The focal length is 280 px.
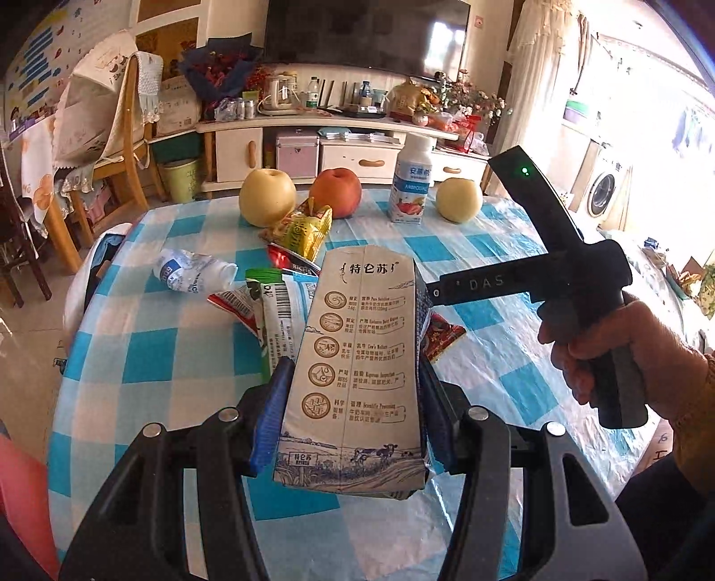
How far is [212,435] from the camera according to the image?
6.4 cm

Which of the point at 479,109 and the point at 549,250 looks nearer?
the point at 549,250

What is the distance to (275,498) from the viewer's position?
0.436ft

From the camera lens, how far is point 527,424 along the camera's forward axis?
18.4 centimetres

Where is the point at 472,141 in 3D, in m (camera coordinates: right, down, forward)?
(0.749, -0.946, 1.413)

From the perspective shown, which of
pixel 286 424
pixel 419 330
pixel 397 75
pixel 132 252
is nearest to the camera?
pixel 286 424

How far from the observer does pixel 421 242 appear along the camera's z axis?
1.211ft

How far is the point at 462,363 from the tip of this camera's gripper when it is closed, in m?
0.144

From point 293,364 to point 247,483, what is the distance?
108mm

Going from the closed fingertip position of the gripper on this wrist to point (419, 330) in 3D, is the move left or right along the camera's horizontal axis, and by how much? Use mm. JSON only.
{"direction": "right", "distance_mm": 31}

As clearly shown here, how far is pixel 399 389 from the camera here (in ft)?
0.334

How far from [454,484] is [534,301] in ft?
0.447

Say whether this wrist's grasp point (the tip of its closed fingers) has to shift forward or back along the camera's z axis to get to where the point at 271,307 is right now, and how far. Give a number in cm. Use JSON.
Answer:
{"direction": "forward", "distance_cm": 6.0}

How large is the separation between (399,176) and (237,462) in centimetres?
38.3

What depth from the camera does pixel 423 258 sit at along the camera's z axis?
1.121ft

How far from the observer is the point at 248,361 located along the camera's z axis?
207mm

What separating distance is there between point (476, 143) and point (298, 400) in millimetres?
1843

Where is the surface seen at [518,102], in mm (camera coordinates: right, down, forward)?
(1060, -1219, 1202)

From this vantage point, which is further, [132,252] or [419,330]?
[132,252]

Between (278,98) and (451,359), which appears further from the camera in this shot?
(278,98)

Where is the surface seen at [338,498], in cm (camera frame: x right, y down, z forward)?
(-0.9, 13.3, 13.9)

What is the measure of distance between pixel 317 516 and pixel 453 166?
1800 mm

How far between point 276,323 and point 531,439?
166 mm

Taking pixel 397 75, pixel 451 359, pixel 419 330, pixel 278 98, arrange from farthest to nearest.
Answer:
pixel 397 75 → pixel 278 98 → pixel 451 359 → pixel 419 330

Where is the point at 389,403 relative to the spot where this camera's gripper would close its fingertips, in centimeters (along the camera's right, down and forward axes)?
(1.4, 0.8, -3.2)

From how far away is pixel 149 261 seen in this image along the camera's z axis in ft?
0.916

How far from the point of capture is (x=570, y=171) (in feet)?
5.215
